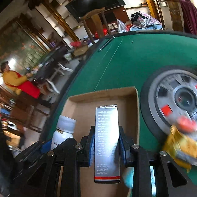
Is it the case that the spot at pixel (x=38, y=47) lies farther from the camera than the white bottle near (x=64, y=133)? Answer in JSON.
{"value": true}

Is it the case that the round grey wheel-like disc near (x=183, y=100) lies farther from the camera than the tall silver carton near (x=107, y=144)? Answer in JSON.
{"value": true}

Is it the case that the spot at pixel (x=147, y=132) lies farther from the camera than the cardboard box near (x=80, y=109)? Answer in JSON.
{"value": false}

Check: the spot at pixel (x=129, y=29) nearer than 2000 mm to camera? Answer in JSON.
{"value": true}

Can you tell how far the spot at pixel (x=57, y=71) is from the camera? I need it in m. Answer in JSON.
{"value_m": 1.827}

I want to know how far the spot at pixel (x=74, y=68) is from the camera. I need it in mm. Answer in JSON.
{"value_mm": 2335}

